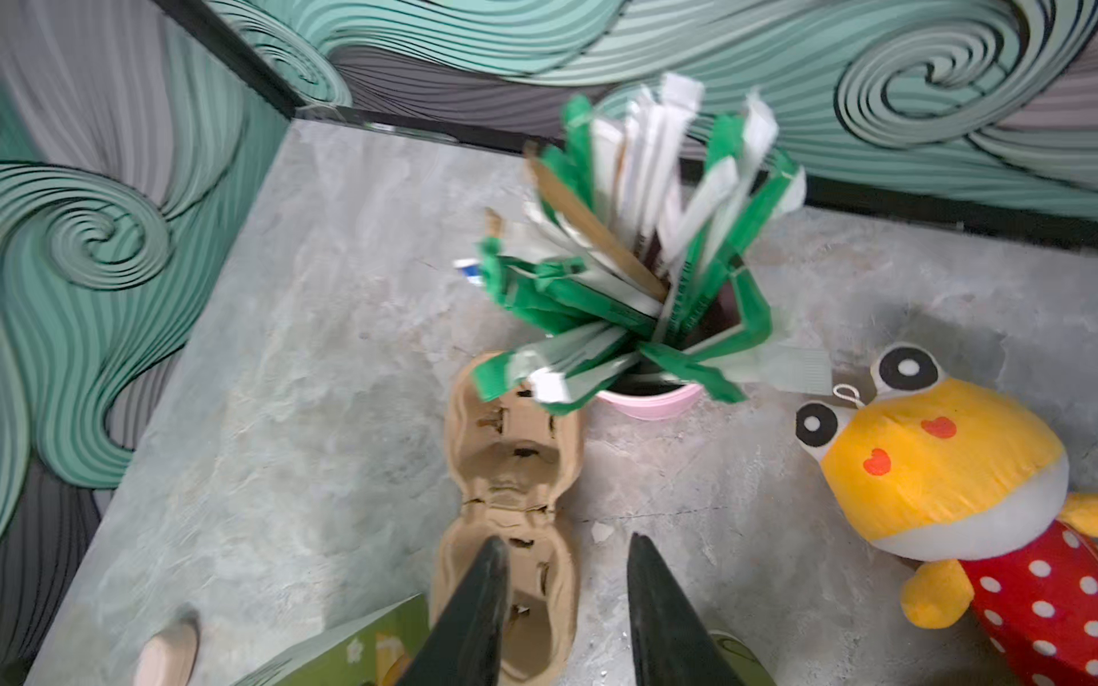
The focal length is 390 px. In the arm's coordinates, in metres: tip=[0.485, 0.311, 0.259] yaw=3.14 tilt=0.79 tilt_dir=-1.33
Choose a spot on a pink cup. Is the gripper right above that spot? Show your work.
Pink cup: at (648, 402)
Going straight down, the gripper lands at: (629, 489)
Gap right in the image ≈ 0.022 m
Gap up in the image ≈ 0.048 m
Image right, in the arm's axes = (cos(yaw), sin(yaw)) = (cos(3.14), sin(3.14)) = (-1.000, 0.002)
Image up, in the arm's axes = (-sin(yaw), cos(yaw)) = (-0.002, -1.000)
Move = gap right × image right + gap up × image up = 0.022 × (-1.000, 0.002) + 0.048 × (-0.002, -1.000) = (-0.022, -0.048) m
Goal = tip + move = (0.485, 0.311) + (-0.022, -0.048) = (0.463, 0.263) m
Length of the move = √((-0.022)² + (-0.048)²) = 0.053 m
Lined up (within 0.02 m)? 0.053 ≥ 0.02, so no
